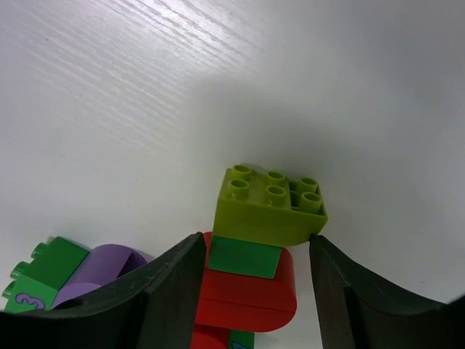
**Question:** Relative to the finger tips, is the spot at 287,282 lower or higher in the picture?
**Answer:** lower

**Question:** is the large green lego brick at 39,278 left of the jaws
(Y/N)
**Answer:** Y

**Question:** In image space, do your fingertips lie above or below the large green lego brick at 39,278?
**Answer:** above

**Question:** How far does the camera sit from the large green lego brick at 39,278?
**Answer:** ~160 millimetres

